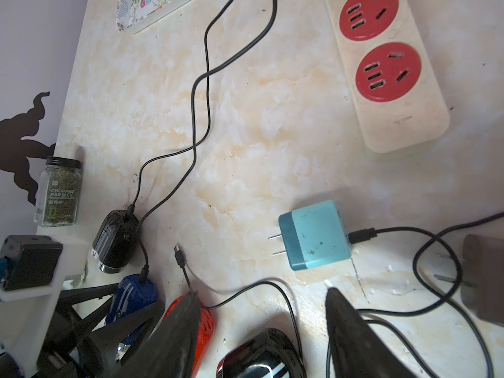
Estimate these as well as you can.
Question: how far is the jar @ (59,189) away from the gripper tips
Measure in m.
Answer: 0.418 m

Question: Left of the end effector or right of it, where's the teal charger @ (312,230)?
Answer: right

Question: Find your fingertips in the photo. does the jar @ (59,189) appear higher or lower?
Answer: higher

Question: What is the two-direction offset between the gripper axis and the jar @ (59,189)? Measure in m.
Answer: left: 0.334 m; down: 0.078 m

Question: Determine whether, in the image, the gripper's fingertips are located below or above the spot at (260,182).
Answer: below

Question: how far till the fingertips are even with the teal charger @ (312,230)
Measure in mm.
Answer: 63 mm

